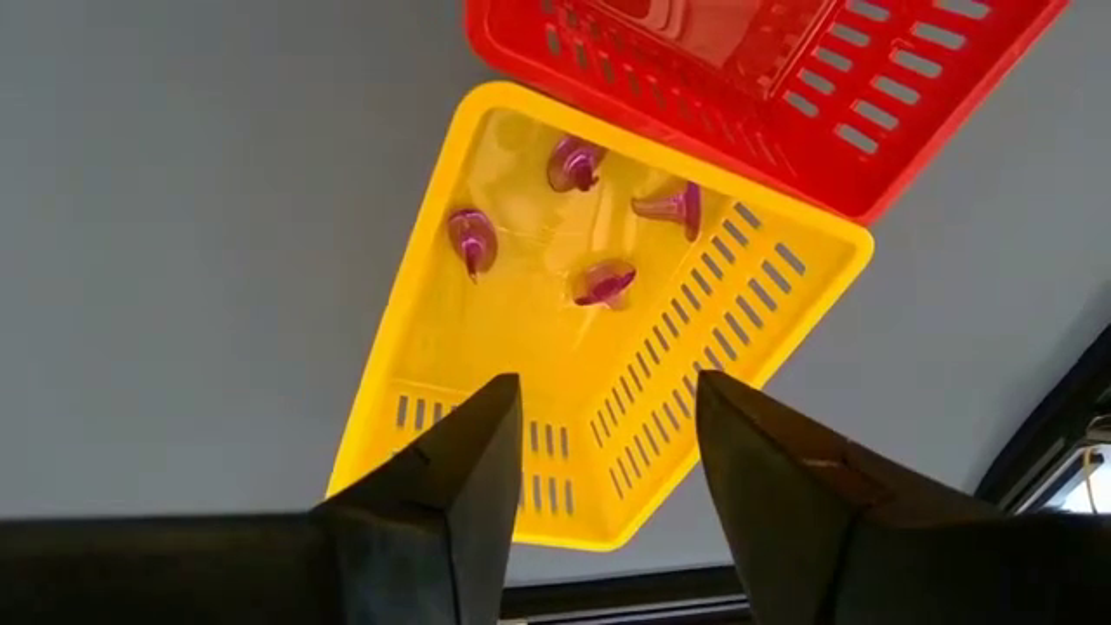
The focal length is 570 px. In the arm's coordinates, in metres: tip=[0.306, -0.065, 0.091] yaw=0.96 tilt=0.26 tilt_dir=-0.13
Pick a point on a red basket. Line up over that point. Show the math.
Red basket: at (811, 92)
Going straight down, the gripper lands at: (551, 206)
Offset right in the picture: about 0.075 m
Offset up in the picture: about 0.038 m
Picture right, in the arm's axes = (cos(yaw), sin(yaw)) = (cos(0.96), sin(0.96)) = (0.574, 0.819)
Picture up, in the arm's axes = (-sin(yaw), cos(yaw)) = (-0.819, 0.574)
Move = offset right * picture right + offset up * picture up = 0.075 * (0.574, 0.819) + 0.038 * (-0.819, 0.574) = (0.012, 0.083) m
Target = tip + move = (0.306, -0.065) + (0.012, 0.083) = (0.318, 0.018) m
Length of the move = sqrt(0.012^2 + 0.083^2) = 0.084 m
Already lined up (within 0.02 m)? 0.084 >= 0.02, so no
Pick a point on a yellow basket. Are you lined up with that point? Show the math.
Yellow basket: at (735, 292)
Going straight down, the gripper lands at: (551, 206)
Offset right in the picture: about 0.057 m
Offset up in the picture: about -0.022 m
Picture right, in the arm's axes = (cos(yaw), sin(yaw)) = (cos(0.96), sin(0.96)) = (0.574, 0.819)
Picture up, in the arm's axes = (-sin(yaw), cos(yaw)) = (-0.819, 0.574)
Move = offset right * picture right + offset up * picture up = 0.057 * (0.574, 0.819) + (-0.022) * (-0.819, 0.574) = (0.051, 0.034) m
Target = tip + move = (0.306, -0.065) + (0.051, 0.034) = (0.357, -0.031) m
Length of the move = sqrt(0.051^2 + 0.034^2) = 0.061 m
Lined up (within 0.02 m)? 0.061 >= 0.02, so no
